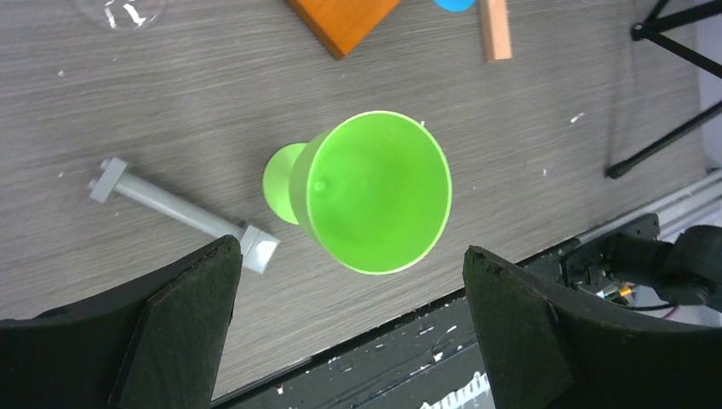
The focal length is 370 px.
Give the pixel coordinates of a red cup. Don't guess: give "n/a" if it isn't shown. n/a
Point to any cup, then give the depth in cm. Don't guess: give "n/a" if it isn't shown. column 375, row 192, 25.3 centimetres
